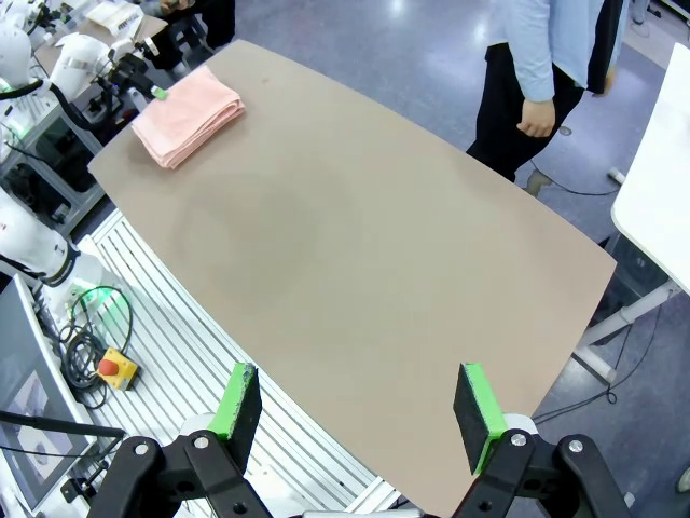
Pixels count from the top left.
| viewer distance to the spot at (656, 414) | 126.2 cm |
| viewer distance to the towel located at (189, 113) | 86.4 cm |
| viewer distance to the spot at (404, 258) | 70.7 cm |
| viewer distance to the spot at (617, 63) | 206.6 cm |
